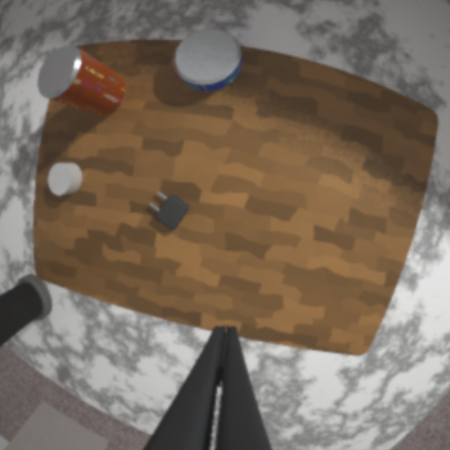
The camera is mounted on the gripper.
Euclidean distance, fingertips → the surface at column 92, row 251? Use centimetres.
34.1 centimetres
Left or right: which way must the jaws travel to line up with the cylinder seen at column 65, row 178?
left
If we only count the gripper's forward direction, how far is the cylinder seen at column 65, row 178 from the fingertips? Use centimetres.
22.1 centimetres
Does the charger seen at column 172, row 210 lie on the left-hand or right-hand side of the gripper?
left
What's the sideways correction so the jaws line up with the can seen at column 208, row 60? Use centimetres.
left 3.6 centimetres
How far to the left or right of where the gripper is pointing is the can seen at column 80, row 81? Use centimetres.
left 16.9 centimetres
